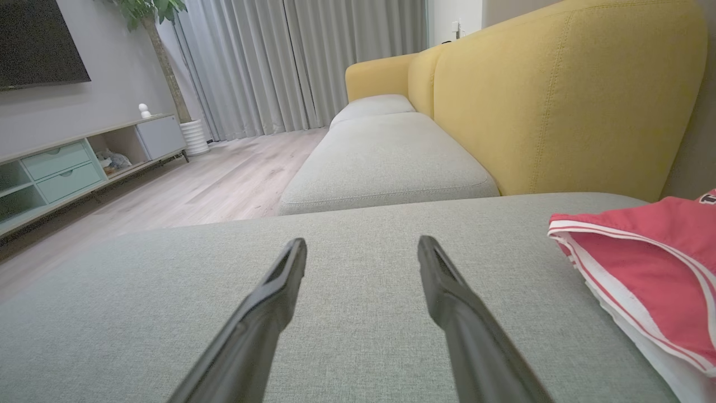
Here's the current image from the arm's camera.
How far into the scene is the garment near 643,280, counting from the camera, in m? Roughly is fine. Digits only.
0.2
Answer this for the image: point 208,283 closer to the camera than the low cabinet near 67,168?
Yes
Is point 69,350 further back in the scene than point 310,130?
No
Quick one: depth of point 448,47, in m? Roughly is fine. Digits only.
1.2
